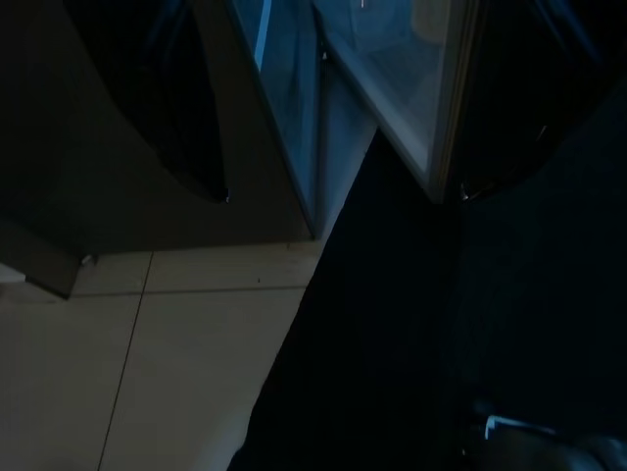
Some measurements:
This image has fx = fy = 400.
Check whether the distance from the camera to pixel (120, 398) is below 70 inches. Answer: yes
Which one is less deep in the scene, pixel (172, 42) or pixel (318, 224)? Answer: pixel (172, 42)
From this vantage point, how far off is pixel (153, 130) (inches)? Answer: 3.1 inches
